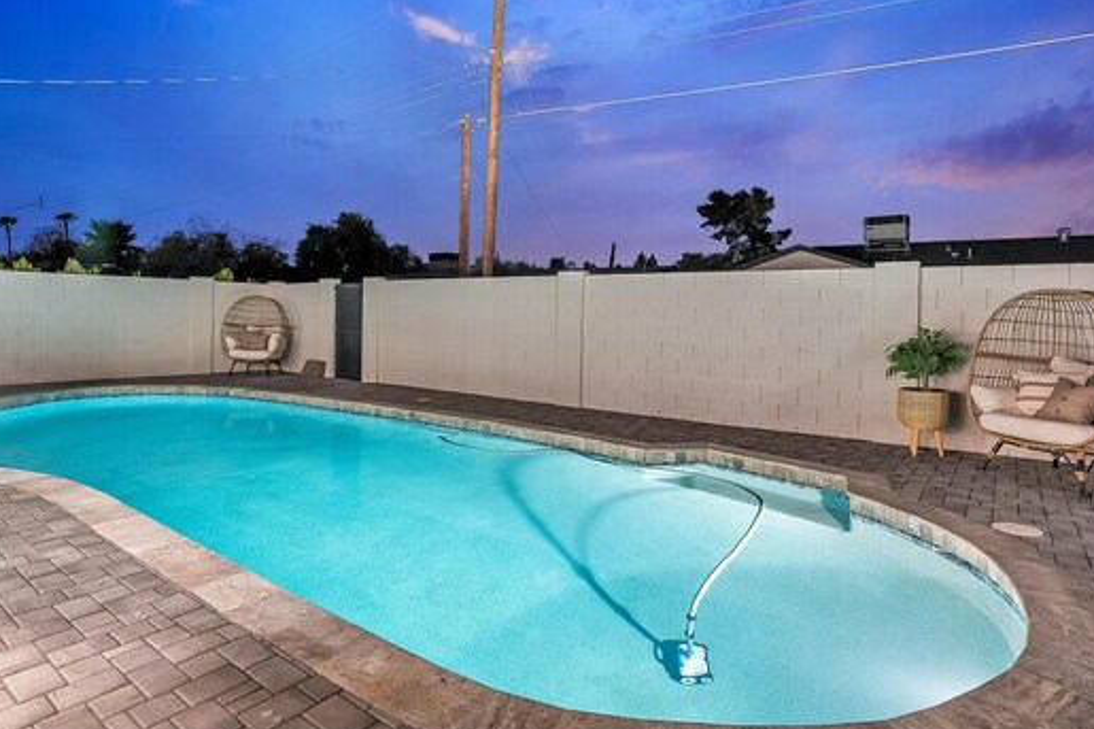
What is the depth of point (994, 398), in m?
4.85
